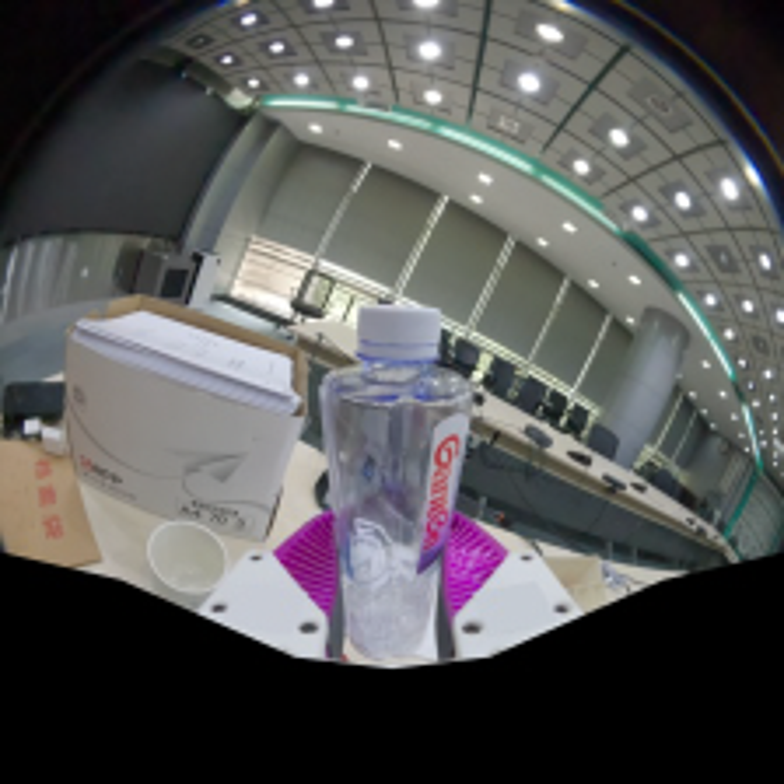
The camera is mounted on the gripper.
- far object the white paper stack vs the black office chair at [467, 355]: black office chair
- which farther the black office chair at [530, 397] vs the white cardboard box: black office chair
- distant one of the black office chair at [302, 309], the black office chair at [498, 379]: black office chair at [498, 379]
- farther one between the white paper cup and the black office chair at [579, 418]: black office chair
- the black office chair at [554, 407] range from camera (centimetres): 533.4
